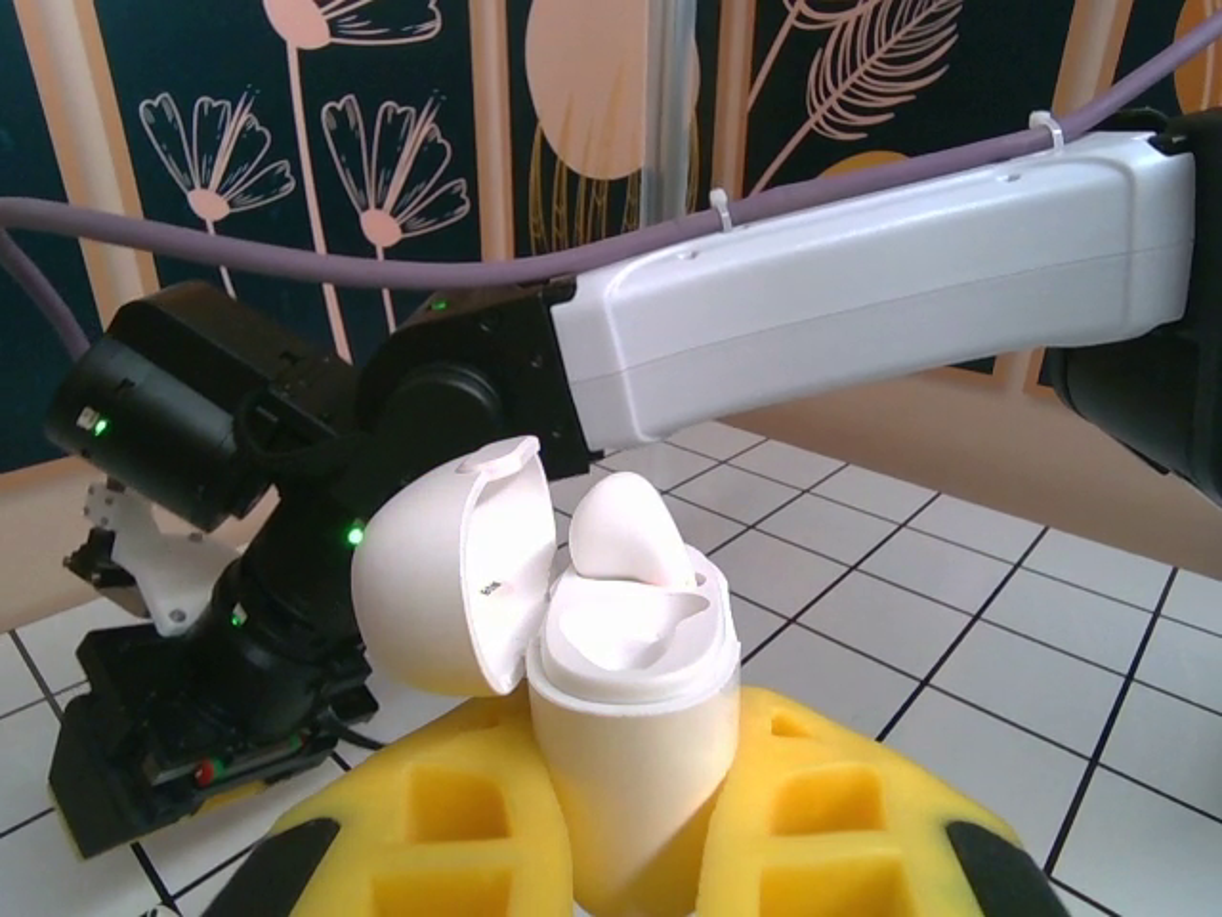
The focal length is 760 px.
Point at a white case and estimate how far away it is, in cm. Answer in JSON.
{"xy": [631, 755], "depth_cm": 6.5}
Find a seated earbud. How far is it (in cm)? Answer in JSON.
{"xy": [631, 539], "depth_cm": 8.2}
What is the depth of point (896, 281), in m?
0.21
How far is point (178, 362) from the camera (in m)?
0.23
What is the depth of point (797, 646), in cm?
53.1
